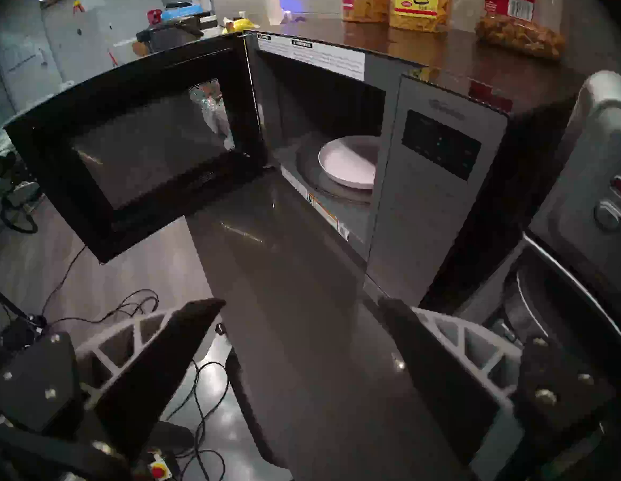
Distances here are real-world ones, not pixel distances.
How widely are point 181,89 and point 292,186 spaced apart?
29.2 cm

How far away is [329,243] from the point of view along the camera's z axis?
469mm

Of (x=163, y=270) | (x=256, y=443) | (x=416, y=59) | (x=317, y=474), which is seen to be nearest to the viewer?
(x=416, y=59)

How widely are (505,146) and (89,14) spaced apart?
5.867 m

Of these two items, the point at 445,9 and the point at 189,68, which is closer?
the point at 445,9

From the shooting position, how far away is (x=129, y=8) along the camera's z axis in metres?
3.085

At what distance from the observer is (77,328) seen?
48.96 inches

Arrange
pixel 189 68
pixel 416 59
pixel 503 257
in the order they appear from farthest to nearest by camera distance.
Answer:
pixel 189 68
pixel 416 59
pixel 503 257

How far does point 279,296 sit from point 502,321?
0.293 m

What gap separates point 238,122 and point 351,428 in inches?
22.19

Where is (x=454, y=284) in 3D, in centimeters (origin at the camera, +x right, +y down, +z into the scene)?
(14.2, 4.3, 24.9)

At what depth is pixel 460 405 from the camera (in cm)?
6.4

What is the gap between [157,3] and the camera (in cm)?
320.7

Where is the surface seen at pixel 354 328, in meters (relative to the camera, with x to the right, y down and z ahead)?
(0.063, 0.124, 0.364)

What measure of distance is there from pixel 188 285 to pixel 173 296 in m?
0.104

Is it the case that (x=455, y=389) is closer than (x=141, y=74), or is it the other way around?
(x=455, y=389)

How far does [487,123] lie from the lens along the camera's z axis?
0.459ft

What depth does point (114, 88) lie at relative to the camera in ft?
1.060

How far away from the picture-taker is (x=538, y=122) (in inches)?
5.46

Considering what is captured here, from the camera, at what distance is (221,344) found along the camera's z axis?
43.90 inches

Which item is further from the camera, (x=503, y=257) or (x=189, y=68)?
(x=189, y=68)

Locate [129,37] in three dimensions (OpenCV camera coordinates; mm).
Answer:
(-3023, -3418, 3417)

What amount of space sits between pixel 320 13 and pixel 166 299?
1493mm
